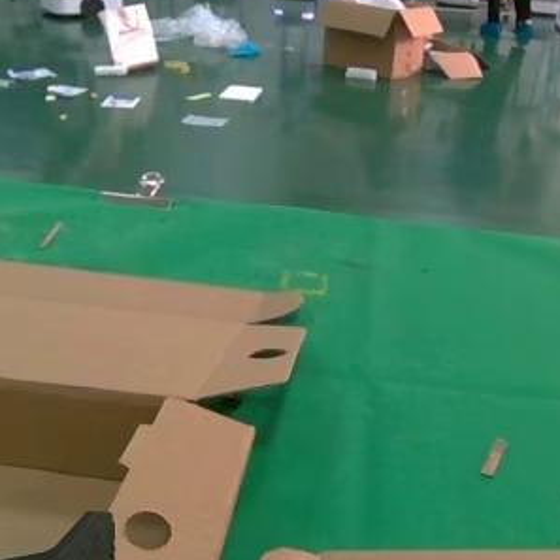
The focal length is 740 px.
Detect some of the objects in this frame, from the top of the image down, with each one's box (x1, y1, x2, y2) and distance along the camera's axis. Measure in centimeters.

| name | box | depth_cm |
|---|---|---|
| open cardboard box | [319, 0, 443, 79] | 422.3 |
| clear plastic bag | [153, 4, 247, 49] | 490.2 |
| open cardboard box | [428, 38, 485, 81] | 439.1 |

